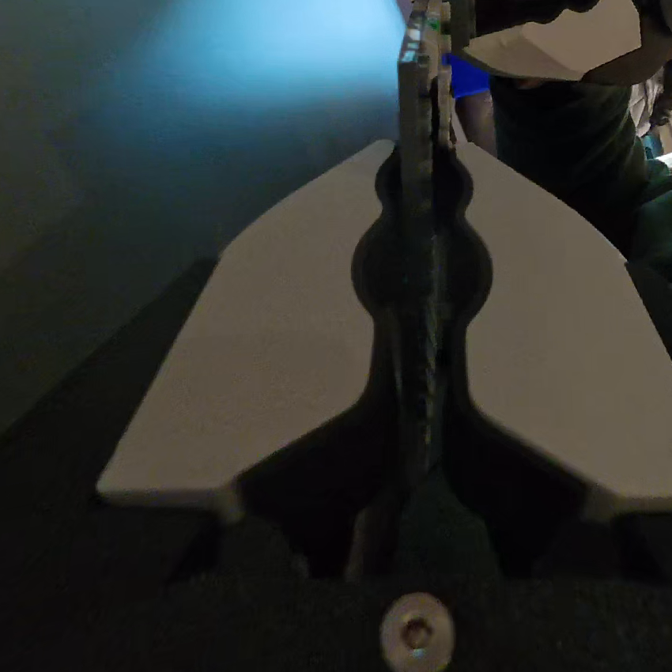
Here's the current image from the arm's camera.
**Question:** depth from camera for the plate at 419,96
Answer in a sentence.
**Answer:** In this image, the depth of the plate at 419,96 is roughly 10.2 cm.

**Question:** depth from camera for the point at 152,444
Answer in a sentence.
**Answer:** In this image, the depth of the point at 152,444 is roughly 7.5 cm.

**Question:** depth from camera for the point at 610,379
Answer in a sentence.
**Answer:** In this image, the depth of the point at 610,379 is roughly 7.5 cm.

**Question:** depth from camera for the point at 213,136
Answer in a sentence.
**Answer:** In this image, the depth of the point at 213,136 is roughly 20.2 cm.

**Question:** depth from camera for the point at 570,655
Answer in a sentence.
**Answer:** In this image, the depth of the point at 570,655 is roughly 5.2 cm.

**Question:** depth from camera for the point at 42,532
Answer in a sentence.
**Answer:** In this image, the depth of the point at 42,532 is roughly 6.9 cm.

